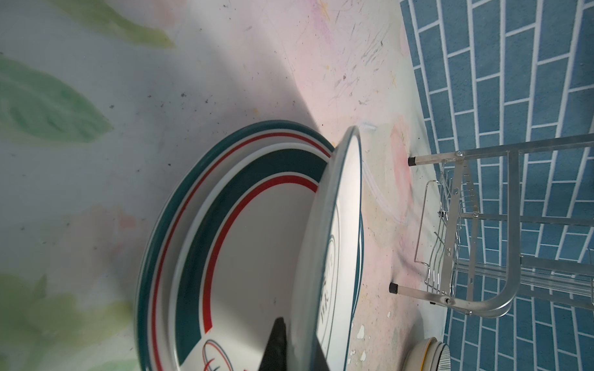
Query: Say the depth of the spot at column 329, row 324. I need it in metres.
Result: Around 0.153 metres.
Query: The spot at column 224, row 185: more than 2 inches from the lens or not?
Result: Yes.
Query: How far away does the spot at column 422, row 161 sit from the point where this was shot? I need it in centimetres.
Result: Looks like 41.3 centimetres.
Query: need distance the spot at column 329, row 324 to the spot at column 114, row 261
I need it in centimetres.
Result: Estimated: 13.6 centimetres.
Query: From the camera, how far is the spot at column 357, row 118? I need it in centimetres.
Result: Around 28.0 centimetres.
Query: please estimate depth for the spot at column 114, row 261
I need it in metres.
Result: Roughly 0.102 metres from the viewpoint.
